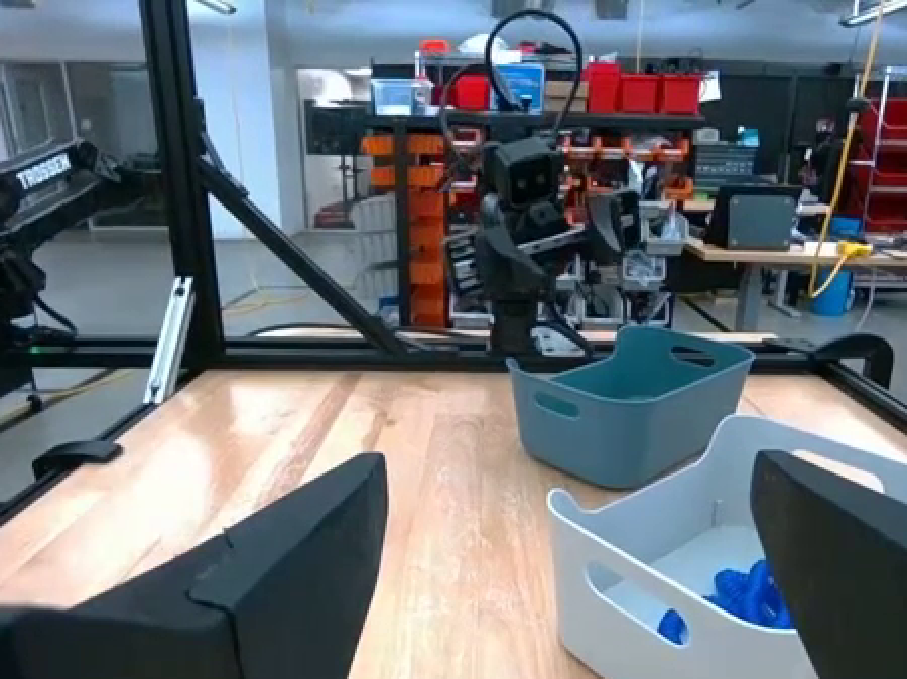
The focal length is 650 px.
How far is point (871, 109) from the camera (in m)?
3.647
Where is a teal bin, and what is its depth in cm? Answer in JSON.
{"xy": [617, 420], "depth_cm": 46.6}
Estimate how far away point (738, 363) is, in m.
0.531
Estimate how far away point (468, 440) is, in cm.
57.4
